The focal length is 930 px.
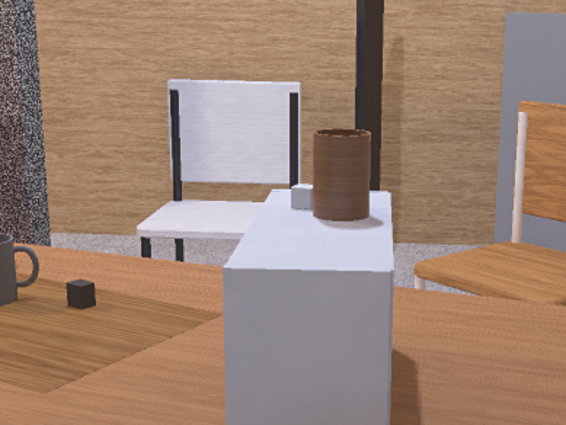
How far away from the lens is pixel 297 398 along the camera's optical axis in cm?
92.9

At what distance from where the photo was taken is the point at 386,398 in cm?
92.0

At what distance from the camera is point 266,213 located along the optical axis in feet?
3.799

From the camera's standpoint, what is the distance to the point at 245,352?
92.5cm

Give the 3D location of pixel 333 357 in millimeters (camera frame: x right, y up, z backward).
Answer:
(50, -144, -917)

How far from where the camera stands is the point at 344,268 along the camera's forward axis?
904 mm

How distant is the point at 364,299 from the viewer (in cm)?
90.1

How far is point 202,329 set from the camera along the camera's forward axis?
1.417m

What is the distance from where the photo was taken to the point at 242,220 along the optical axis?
2.806 meters

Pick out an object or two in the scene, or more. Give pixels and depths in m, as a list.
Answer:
- mug [341,175]: 1.101 m
- block [80,294]: 1.513 m
